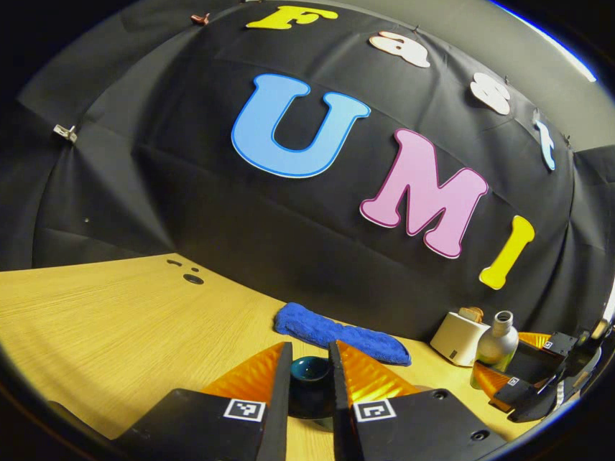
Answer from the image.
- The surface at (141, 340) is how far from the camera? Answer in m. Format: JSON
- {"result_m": 0.21}
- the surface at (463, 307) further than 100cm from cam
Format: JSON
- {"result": false}
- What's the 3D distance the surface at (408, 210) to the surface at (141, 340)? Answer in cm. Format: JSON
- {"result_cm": 69}
